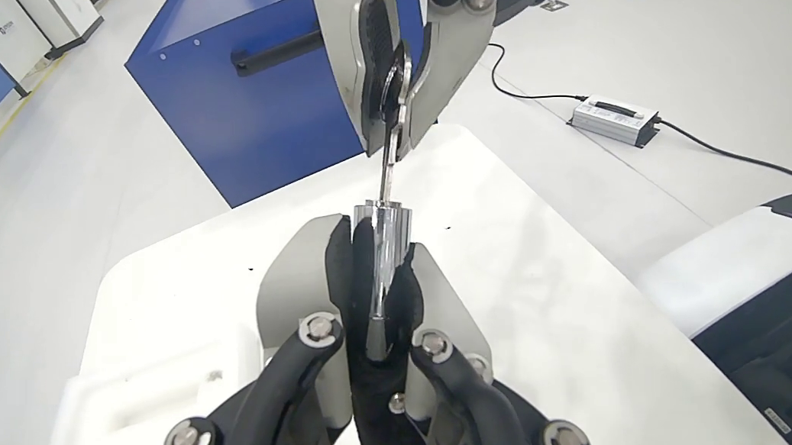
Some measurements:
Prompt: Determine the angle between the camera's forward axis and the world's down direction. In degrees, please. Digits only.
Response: 46

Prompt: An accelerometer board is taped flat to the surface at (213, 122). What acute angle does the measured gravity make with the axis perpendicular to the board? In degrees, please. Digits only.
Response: 90

